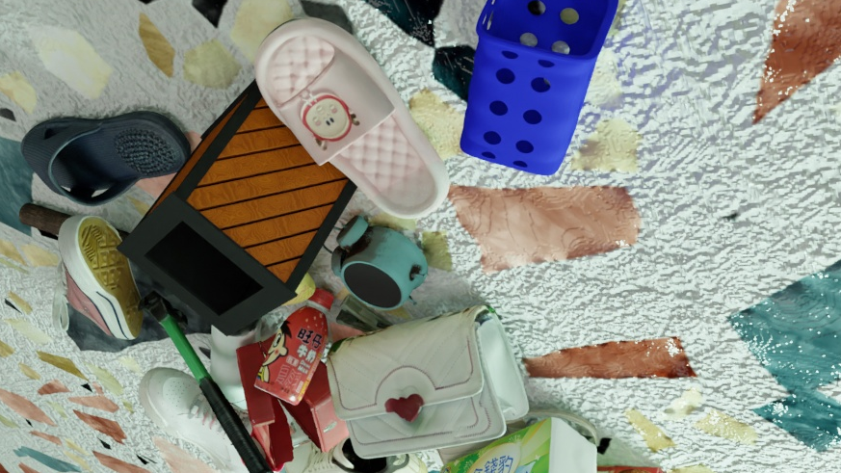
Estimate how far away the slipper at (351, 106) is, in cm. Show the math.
Edge pixels: (275, 28), (430, 213)
Real size across the view ~ 21.4 cm
Apparent size = sqrt((430 - 275)**2 + (213 - 28)**2) = 241 px
Focal length ~ 880 px
Distance = focal length * real size / apparent size = 880 * 21.4 / 241 = 78.1 cm
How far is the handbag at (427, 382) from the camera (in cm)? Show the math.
Edge pixels: (333, 408), (518, 365)
Real size across the view ~ 21.1 cm
Apparent size = sqrt((518 - 333)**2 + (408 - 365)**2) = 190 px
Distance = focal length * real size / apparent size = 880 * 21.1 / 190 = 97.7 cm
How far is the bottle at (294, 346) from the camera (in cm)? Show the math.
Edge pixels: (325, 290), (273, 396)
Real size across the view ~ 13.9 cm
Apparent size = sqrt((325 - 273)**2 + (396 - 290)**2) = 118 px
Distance = focal length * real size / apparent size = 880 * 13.9 / 118 = 103.7 cm
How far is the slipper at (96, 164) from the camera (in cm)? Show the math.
Edge pixels: (27, 163), (191, 150)
Real size across the view ~ 18.7 cm
Apparent size = sqrt((191 - 27)**2 + (163 - 150)**2) = 165 px
Distance = focal length * real size / apparent size = 880 * 18.7 / 165 = 99.7 cm
